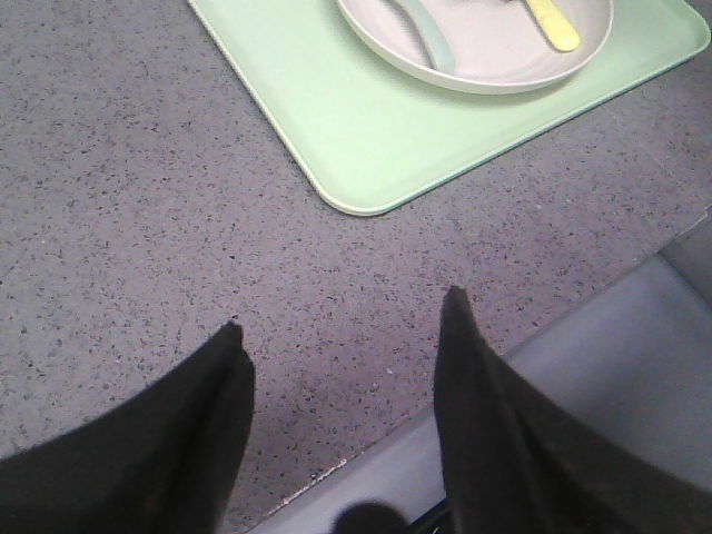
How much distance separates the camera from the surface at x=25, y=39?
0.383m

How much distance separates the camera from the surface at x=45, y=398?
0.278m

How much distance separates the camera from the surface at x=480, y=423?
0.097m

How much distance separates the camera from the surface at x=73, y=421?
0.274m

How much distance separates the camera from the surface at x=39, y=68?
0.373m

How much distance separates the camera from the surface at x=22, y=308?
0.297m

